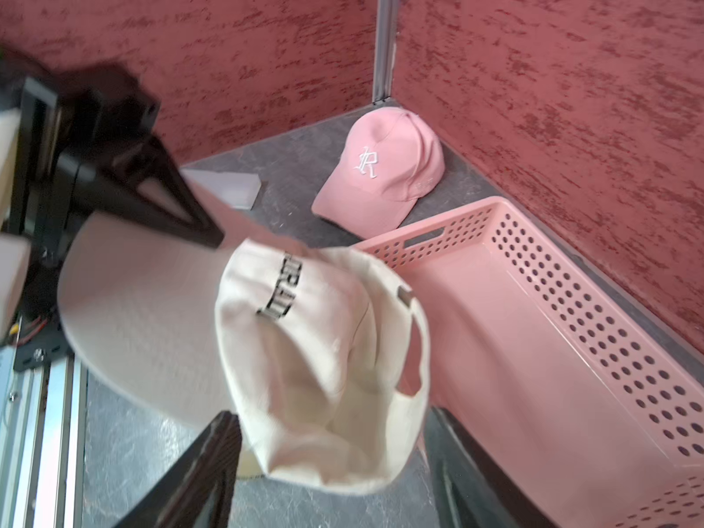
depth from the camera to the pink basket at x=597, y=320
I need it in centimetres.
36.2 centimetres
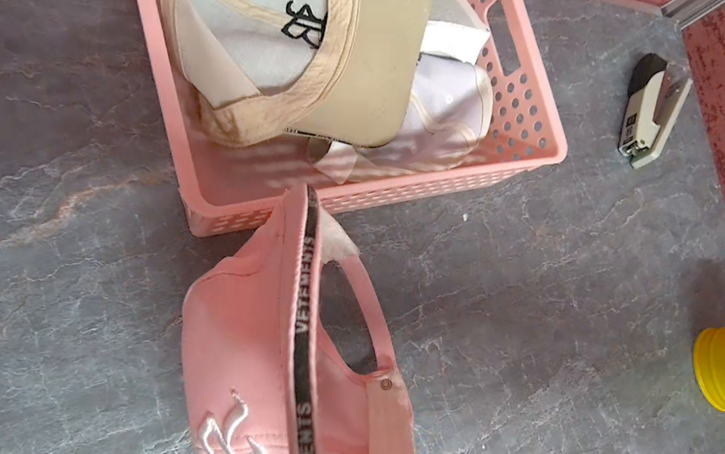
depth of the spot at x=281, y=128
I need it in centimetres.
35.4 centimetres
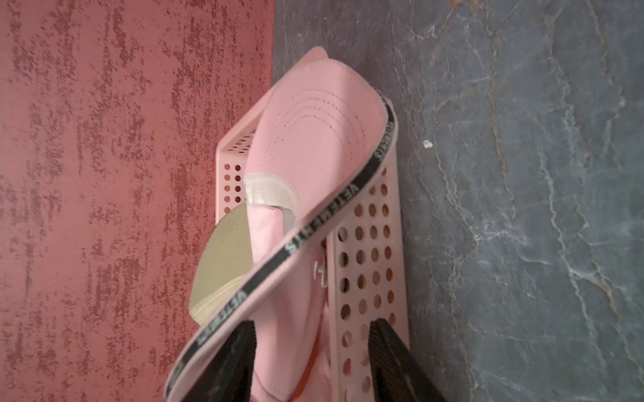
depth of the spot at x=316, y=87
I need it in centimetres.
14.3 centimetres
